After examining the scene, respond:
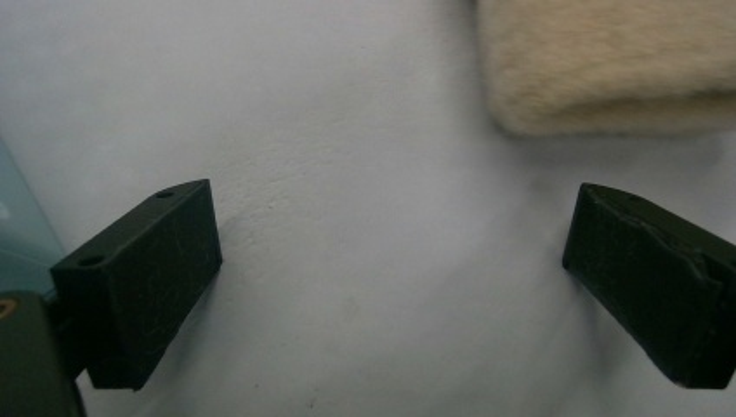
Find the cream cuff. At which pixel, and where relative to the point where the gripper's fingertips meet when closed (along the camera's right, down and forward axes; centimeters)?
(608, 61), offset (5.0, -4.3, -2.0)

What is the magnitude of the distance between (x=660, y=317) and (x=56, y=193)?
143 millimetres

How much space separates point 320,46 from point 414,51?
32mm

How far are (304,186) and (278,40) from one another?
58 mm

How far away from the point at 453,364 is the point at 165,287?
0.065 metres

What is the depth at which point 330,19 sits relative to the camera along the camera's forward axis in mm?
134

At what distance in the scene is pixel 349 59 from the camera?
4.98 inches

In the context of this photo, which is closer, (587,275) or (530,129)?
(587,275)

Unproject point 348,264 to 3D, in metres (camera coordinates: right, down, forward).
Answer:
(-0.005, 0.015, 0.097)

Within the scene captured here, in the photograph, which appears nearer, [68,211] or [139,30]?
[68,211]

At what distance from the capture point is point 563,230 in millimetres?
104

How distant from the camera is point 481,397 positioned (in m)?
0.086

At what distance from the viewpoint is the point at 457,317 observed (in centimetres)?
9.3

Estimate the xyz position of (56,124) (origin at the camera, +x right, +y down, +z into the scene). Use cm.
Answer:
(-9.3, -2.5, 11.1)

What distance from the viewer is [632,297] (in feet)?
0.235

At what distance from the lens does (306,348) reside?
8.9cm

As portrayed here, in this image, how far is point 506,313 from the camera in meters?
0.094
